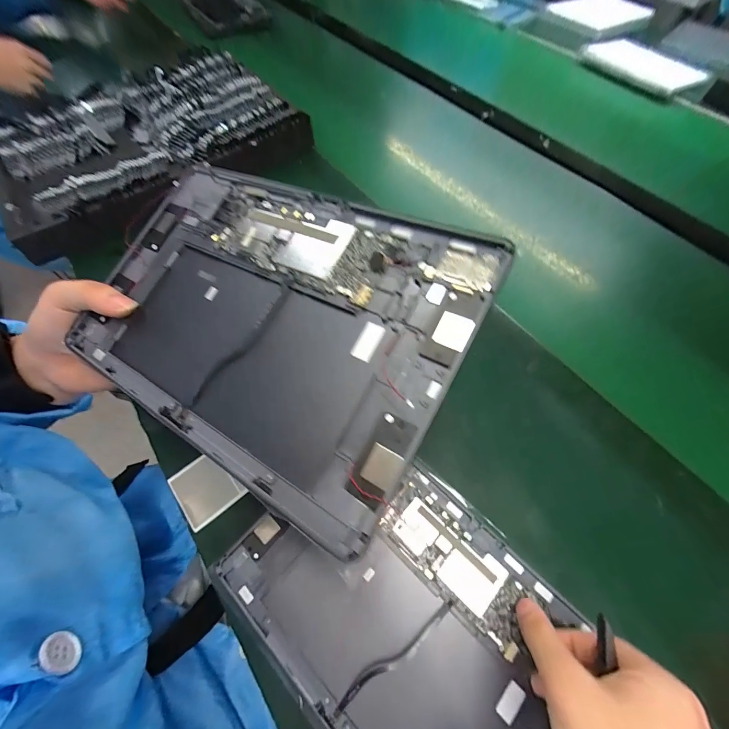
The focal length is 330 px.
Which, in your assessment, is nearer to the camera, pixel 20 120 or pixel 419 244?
pixel 419 244

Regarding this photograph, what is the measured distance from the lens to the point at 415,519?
26.3cm

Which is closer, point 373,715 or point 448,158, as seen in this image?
point 373,715

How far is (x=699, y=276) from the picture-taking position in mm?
551

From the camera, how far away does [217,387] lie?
19.2 centimetres

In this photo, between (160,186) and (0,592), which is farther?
(160,186)

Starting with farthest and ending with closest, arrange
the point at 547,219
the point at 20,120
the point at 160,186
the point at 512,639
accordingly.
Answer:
1. the point at 547,219
2. the point at 20,120
3. the point at 160,186
4. the point at 512,639

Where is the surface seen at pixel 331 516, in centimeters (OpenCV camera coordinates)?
(-1.5, 6.8, 14.6)

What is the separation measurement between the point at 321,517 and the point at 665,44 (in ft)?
4.586

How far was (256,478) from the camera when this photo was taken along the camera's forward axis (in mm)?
160

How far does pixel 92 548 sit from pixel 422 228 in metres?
0.296

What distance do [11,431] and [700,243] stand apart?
891 mm

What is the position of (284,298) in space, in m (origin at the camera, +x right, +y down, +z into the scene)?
(-0.049, -0.041, 0.201)

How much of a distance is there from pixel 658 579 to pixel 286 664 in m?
0.314

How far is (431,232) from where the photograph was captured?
181 mm

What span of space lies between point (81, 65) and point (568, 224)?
1.166 meters

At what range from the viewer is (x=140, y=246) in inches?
9.60

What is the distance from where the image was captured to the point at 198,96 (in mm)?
503

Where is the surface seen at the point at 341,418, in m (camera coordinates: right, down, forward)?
(-0.011, 0.027, 0.164)

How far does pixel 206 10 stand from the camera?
2.379 feet

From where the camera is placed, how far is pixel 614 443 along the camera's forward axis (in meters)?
0.312

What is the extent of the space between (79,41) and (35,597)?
3.773ft

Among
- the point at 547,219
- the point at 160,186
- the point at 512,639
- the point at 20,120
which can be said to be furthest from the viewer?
the point at 547,219
